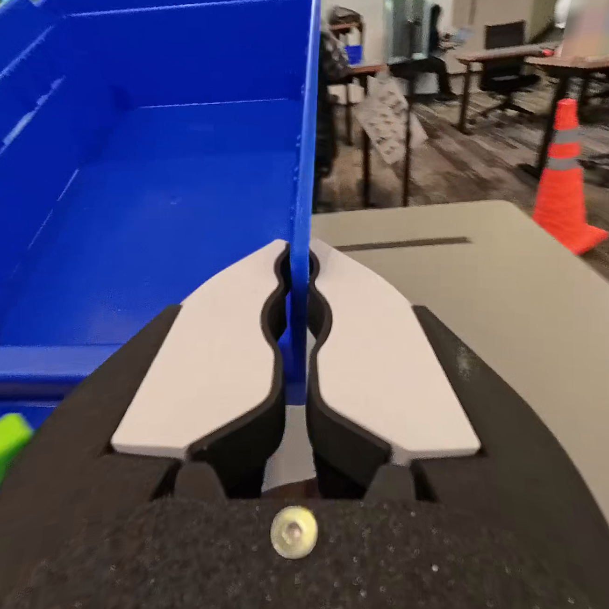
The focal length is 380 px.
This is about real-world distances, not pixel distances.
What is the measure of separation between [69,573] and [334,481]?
0.30m

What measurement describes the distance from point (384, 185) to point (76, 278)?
2.98m

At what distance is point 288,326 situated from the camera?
138mm

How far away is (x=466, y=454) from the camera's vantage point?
66mm

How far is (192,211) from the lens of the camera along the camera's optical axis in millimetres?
253

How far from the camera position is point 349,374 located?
7.8cm

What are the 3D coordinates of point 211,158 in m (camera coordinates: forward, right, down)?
(0.284, -0.073, -0.116)

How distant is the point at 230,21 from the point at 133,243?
192 millimetres

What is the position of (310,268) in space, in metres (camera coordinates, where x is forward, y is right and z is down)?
(0.114, 0.002, -0.012)

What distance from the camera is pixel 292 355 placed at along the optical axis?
0.13m

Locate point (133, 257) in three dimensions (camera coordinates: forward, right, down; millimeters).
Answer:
(234, -108, -31)

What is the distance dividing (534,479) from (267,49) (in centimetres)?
33.5

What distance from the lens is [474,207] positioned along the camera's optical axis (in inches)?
29.91

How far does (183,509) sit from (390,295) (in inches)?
2.65

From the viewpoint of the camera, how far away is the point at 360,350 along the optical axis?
0.08 m

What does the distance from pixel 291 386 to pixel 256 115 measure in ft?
0.85

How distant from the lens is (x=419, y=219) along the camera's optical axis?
2.414ft

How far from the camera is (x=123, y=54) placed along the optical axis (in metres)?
0.29
